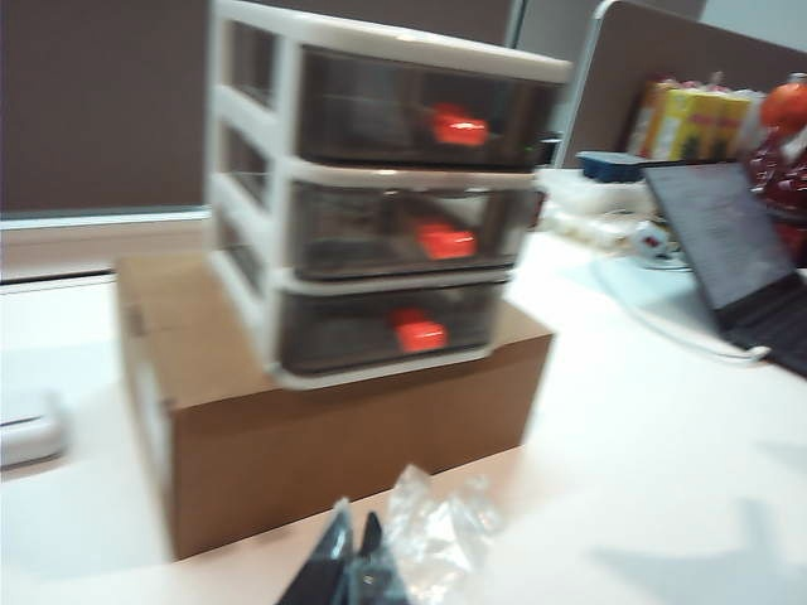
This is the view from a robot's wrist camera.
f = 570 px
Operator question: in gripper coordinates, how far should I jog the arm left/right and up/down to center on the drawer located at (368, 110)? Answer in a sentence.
To line the gripper up with the drawer located at (368, 110) in its own frame, it should move 1.1 centimeters left and 3.5 centimeters up.
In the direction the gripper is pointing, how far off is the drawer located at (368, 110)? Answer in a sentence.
Along where the gripper points, the separation between its tips and the drawer located at (368, 110) is 17.9 centimeters.
